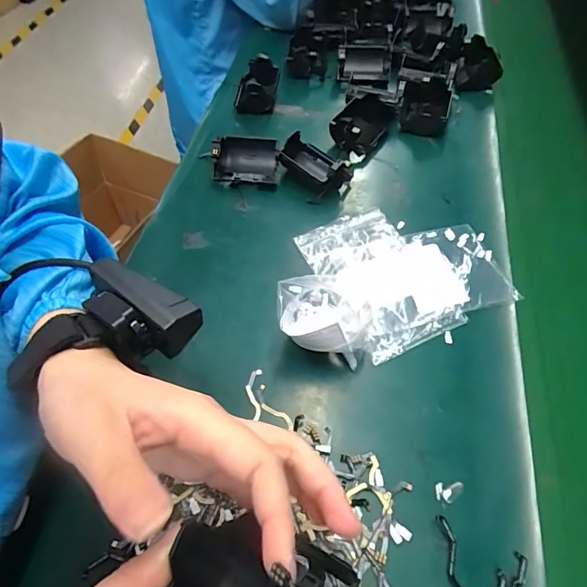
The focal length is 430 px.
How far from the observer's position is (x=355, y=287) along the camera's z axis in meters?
0.395

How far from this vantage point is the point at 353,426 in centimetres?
32.8

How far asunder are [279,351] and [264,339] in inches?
0.66

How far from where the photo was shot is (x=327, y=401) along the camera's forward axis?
0.342 meters

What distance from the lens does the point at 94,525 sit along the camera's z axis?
0.285m

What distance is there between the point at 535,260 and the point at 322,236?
257 millimetres

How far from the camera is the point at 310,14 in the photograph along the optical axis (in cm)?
62.4

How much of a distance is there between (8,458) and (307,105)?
505mm

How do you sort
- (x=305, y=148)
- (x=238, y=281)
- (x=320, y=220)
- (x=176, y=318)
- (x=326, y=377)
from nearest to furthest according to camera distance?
(x=176, y=318) < (x=326, y=377) < (x=238, y=281) < (x=320, y=220) < (x=305, y=148)

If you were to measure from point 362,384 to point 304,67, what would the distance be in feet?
1.501

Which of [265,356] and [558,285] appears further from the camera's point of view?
[558,285]

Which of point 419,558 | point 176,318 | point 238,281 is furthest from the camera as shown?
point 238,281

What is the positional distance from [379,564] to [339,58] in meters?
0.585

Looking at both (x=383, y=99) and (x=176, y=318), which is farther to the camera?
(x=383, y=99)

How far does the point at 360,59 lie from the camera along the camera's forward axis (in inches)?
24.06

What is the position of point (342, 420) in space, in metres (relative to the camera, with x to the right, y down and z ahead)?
(0.038, 0.098, 0.332)

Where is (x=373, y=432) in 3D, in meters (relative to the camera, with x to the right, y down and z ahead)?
(0.060, 0.105, 0.325)

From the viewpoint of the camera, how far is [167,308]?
24.8 centimetres

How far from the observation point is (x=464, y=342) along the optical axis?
36.7 centimetres

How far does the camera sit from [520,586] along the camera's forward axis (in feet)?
0.880

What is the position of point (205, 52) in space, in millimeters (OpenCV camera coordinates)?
(-165, -453, 810)

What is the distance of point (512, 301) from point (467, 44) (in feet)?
1.334

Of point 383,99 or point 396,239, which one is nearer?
point 396,239
